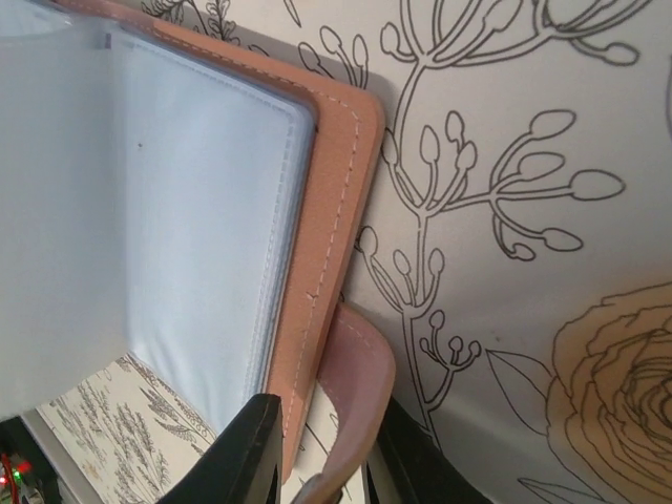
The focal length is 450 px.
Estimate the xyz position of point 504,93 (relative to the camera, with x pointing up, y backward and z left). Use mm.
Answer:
(21, -62, -23)

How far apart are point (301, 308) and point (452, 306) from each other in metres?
0.03

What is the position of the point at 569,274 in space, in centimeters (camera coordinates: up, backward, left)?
(-0.3, -6.4, -3.3)

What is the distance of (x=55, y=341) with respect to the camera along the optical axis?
12.8cm

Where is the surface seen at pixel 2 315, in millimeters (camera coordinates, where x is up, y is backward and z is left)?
(-17, -114, 87)

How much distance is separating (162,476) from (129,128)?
0.16 m

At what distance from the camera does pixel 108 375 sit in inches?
7.68

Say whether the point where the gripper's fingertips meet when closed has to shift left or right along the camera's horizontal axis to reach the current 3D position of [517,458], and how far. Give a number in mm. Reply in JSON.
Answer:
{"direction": "right", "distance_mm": 33}

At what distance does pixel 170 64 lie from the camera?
93 mm

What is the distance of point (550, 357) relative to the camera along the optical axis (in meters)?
0.07

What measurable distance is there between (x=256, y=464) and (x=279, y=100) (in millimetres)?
59

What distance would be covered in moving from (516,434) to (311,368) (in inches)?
1.62

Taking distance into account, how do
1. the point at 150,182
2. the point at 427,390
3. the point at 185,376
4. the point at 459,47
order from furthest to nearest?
the point at 185,376
the point at 150,182
the point at 427,390
the point at 459,47

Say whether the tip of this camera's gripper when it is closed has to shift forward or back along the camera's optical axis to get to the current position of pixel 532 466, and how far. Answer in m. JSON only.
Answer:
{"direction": "back", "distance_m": 0.018}

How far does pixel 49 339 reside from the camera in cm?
12.7

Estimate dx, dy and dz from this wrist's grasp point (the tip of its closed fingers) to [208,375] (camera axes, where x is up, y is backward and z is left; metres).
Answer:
(0.001, -0.027, 0.033)

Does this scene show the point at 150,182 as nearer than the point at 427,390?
No

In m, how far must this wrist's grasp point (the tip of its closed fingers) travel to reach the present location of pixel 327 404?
0.01

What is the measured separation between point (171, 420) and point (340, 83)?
0.472 feet

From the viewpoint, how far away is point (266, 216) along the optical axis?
0.09 meters

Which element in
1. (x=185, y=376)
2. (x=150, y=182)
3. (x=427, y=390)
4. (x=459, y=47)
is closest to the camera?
(x=459, y=47)

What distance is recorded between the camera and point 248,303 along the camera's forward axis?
0.10 meters

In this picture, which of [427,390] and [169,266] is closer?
[427,390]

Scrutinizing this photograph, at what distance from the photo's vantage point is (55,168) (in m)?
0.11

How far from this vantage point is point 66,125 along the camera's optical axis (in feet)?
0.34

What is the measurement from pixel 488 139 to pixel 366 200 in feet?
0.08

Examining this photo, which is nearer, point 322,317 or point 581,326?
point 581,326
